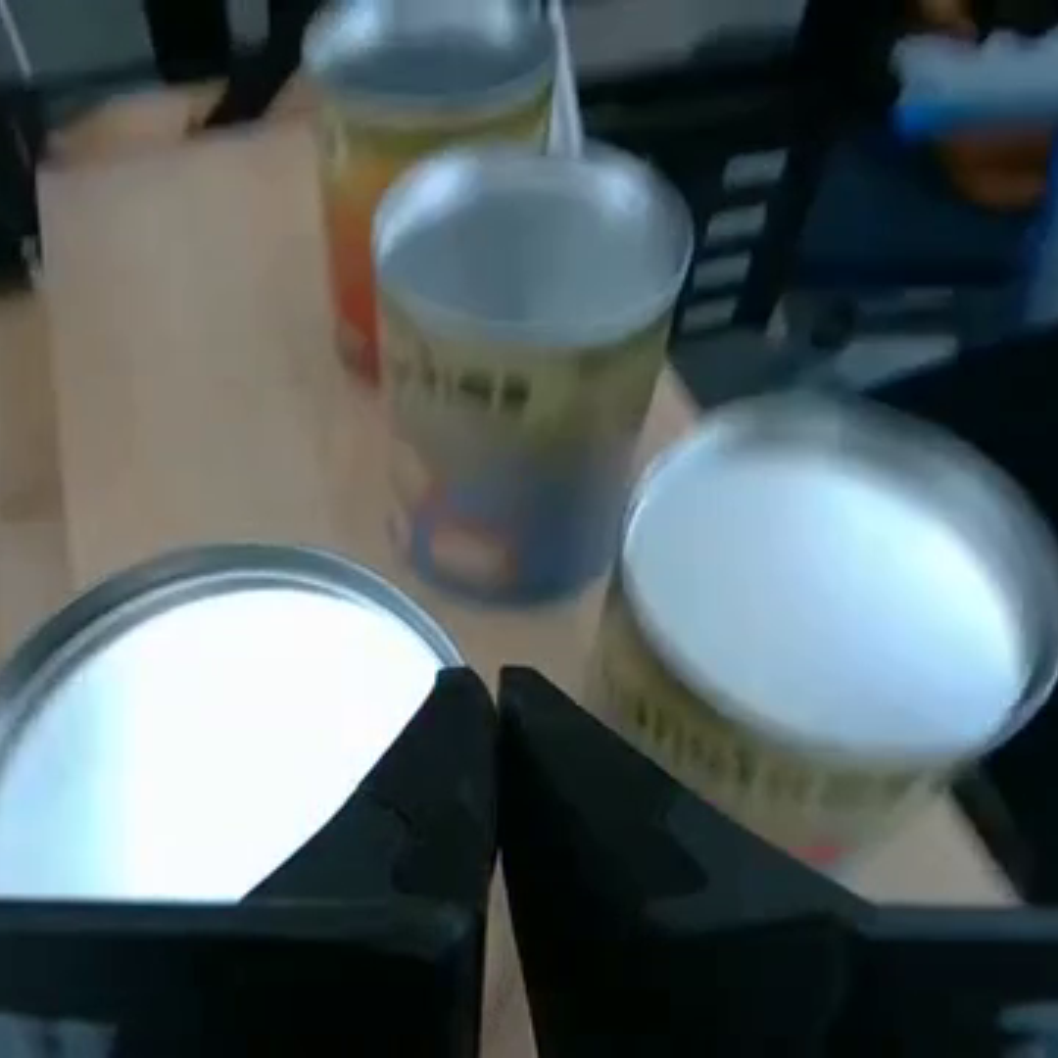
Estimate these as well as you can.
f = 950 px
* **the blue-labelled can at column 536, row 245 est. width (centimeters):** 6
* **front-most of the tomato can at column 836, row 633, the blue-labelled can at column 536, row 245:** tomato can
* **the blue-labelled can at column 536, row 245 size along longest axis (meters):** 0.11
